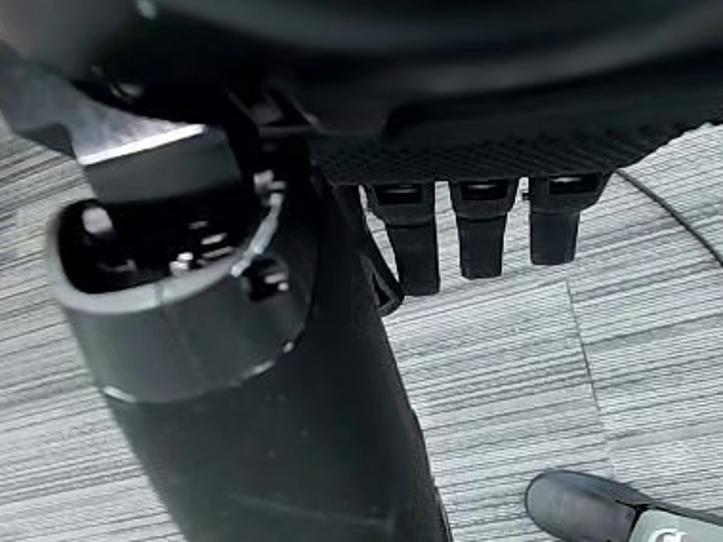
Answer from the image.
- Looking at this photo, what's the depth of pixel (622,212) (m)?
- About 0.600 metres.
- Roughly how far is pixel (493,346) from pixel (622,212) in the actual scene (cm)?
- About 19.7 centimetres.
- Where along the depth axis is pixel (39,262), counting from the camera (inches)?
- About 37.1 inches.
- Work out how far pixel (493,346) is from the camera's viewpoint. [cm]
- About 61.8 centimetres.
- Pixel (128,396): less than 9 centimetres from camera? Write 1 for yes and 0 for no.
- 1
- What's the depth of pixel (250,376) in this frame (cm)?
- About 6.9 centimetres.
